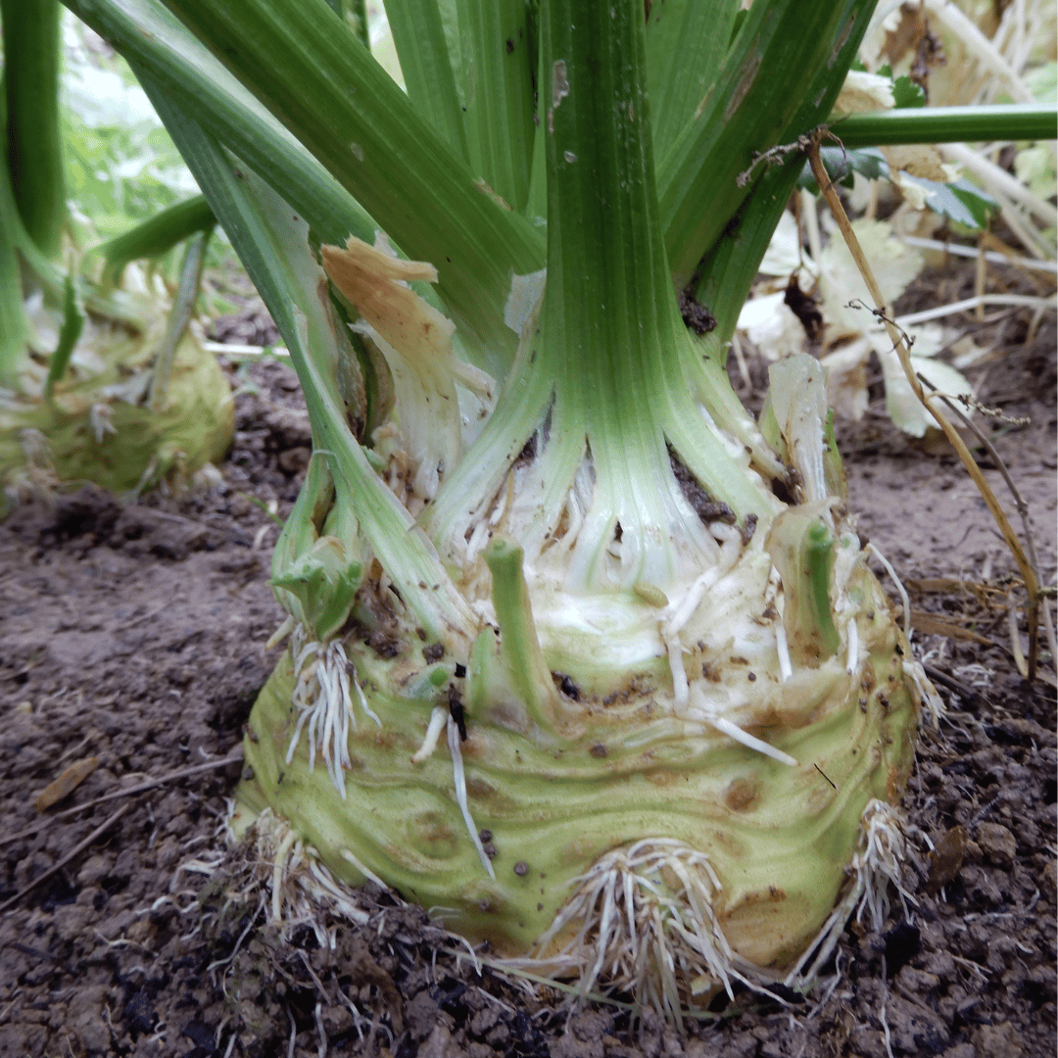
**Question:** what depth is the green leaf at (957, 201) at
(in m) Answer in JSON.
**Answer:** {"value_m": 0.286}

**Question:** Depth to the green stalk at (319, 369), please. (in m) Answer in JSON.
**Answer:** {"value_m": 0.231}

